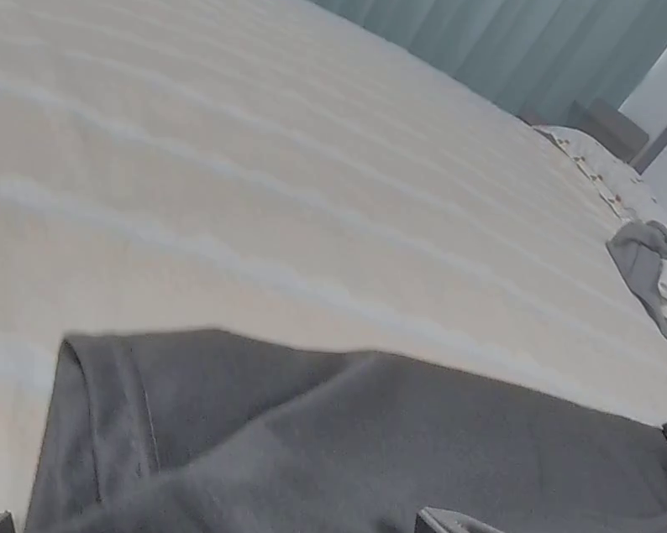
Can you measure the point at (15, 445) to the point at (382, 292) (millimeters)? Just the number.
179
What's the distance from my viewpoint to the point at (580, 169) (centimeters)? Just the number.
129.6
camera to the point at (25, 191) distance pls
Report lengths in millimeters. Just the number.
145
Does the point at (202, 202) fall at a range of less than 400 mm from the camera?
Yes
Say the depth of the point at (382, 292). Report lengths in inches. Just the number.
8.9
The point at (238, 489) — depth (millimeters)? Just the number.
93
